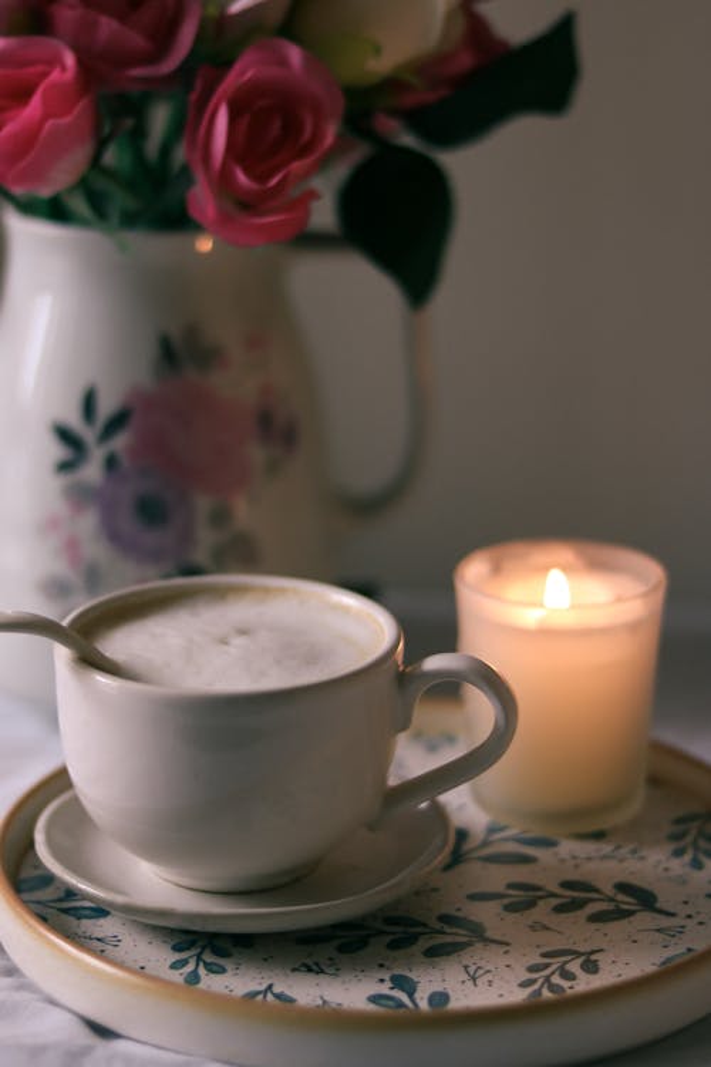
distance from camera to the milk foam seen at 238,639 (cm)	57.2
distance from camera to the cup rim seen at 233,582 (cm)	60.8
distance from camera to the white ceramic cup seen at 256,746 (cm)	53.3
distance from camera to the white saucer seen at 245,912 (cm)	55.0
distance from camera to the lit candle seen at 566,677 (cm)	62.4
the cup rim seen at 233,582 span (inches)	3.5
